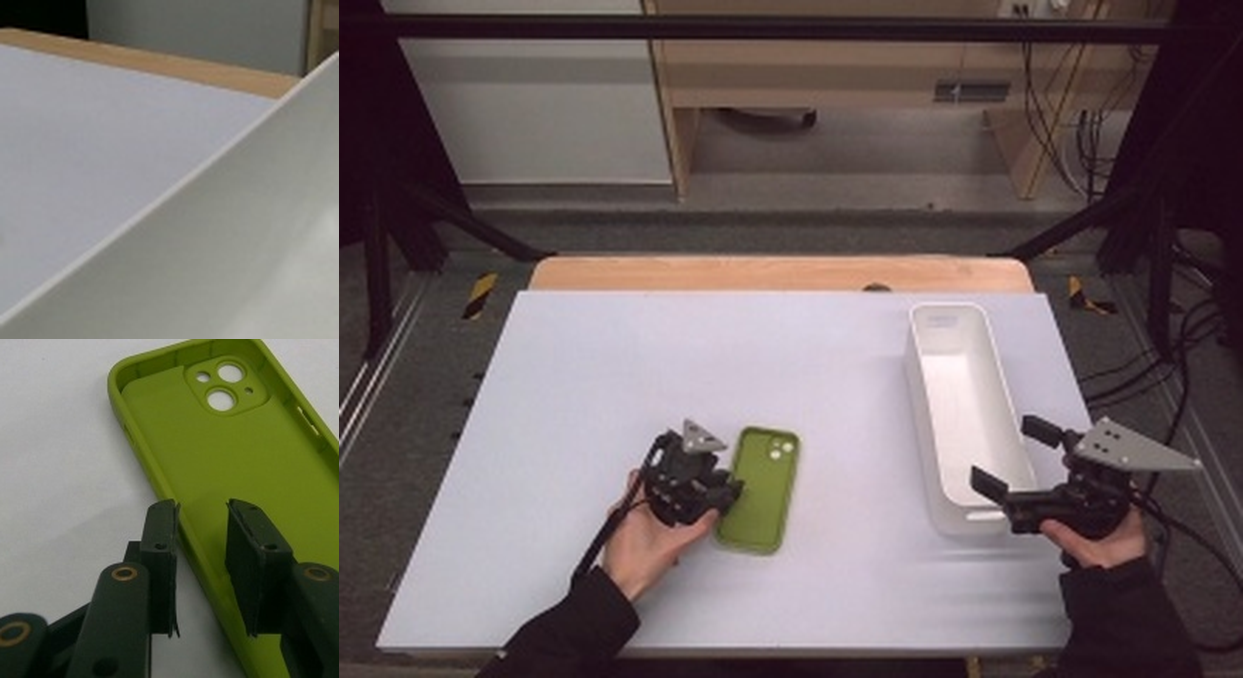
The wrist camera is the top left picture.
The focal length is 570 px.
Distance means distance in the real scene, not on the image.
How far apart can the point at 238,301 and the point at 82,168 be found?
6.91 inches

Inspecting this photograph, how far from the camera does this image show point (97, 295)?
6.53 inches

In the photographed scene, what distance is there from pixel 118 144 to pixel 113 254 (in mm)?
258

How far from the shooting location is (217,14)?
168.0 centimetres

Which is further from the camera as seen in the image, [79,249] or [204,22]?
[204,22]

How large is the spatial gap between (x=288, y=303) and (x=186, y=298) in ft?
0.24

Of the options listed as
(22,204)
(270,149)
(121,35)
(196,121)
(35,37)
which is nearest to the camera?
(270,149)

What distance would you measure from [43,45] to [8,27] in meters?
0.84

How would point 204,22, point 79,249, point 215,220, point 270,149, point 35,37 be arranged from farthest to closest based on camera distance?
1. point 204,22
2. point 35,37
3. point 79,249
4. point 270,149
5. point 215,220

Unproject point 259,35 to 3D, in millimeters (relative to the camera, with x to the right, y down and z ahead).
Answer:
(239, -365, 1637)

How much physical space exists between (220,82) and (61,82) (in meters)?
0.15

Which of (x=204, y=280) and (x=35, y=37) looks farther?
(x=35, y=37)

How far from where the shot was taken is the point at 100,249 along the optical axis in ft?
0.53

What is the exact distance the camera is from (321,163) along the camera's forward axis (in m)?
0.30

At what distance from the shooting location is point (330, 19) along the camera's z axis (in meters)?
1.55

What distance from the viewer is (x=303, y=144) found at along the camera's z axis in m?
0.27

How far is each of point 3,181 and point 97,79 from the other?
0.607ft

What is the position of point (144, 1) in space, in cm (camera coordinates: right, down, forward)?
(-8.3, -51.5, 179.7)

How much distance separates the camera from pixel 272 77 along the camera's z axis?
566mm

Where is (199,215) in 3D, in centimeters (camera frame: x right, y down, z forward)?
(1.0, 1.7, 20.5)

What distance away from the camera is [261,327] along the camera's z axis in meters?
0.26

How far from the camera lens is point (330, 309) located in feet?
0.87

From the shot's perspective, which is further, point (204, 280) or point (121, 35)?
point (121, 35)
